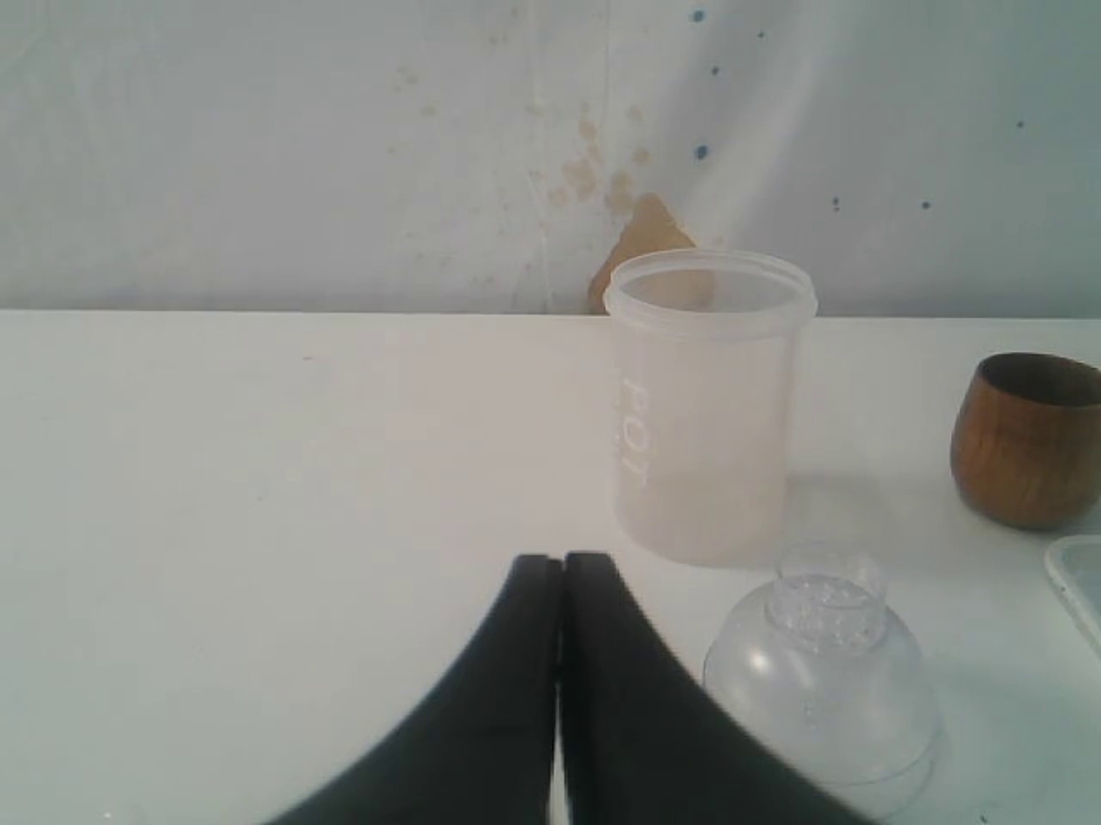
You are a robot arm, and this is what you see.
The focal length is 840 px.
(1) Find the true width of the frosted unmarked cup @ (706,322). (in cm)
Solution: 8.2 cm
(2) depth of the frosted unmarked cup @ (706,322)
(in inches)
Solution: 14.5 in
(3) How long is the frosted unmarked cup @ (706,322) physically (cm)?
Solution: 16.2 cm
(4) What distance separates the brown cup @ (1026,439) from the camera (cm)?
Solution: 42.2 cm
